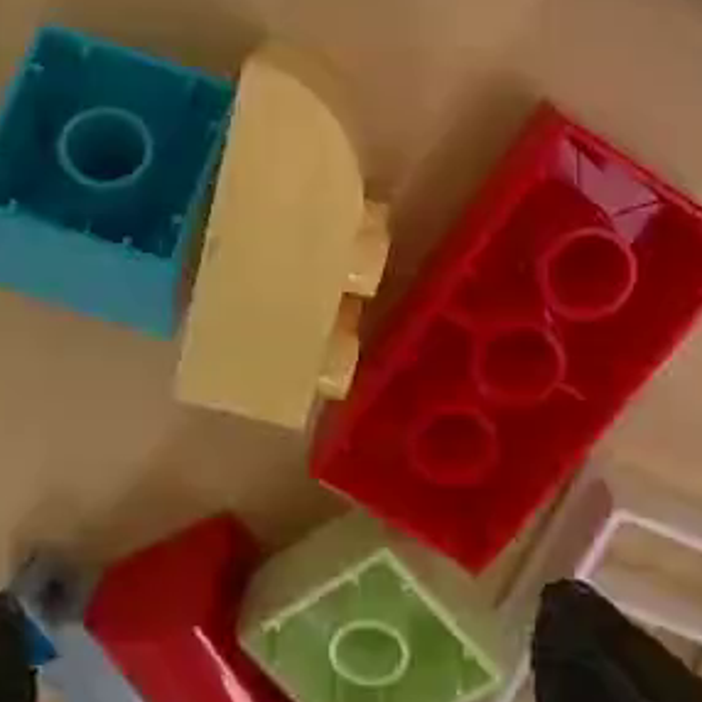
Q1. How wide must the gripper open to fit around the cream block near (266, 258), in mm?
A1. ~24 mm

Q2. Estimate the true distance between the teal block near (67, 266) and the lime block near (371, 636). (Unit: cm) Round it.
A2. ~8 cm

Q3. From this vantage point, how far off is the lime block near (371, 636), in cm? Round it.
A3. ~16 cm

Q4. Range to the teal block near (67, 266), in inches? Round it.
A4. ~5 in

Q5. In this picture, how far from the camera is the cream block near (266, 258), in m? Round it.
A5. ~0.13 m

